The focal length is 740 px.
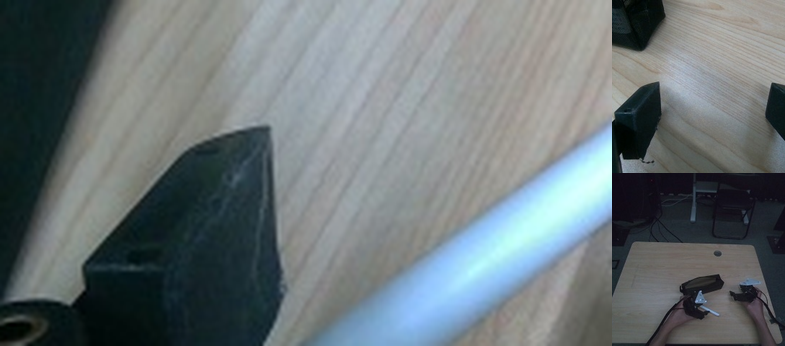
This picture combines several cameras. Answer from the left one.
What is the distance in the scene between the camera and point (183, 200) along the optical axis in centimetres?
8.2

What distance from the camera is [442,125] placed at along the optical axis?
0.423ft

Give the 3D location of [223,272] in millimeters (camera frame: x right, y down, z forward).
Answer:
(-8, 10, 81)

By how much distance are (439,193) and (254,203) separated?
1.69 inches

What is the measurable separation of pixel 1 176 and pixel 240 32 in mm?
48

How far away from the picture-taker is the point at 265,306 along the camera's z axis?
4.03 inches

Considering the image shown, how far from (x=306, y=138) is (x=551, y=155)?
4.3cm

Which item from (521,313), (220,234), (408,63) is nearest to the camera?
(220,234)

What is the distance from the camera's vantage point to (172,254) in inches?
2.80

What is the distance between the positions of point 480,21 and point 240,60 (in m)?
0.045

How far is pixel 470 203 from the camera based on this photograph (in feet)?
0.401

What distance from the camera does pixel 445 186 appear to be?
124 mm

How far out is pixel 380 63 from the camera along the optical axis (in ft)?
0.445

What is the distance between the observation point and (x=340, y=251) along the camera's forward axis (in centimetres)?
12.3

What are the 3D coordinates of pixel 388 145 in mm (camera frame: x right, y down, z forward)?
(15, -5, 129)

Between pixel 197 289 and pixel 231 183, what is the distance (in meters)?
0.015

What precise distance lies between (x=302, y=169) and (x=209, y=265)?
5.4 centimetres

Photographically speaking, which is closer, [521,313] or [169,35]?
[521,313]

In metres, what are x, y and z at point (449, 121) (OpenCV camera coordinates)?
(0.025, -0.009, 0.129)

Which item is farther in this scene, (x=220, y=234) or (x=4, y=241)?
(x=4, y=241)

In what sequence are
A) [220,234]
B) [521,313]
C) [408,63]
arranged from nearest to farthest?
1. [220,234]
2. [521,313]
3. [408,63]

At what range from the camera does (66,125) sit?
0.138 meters
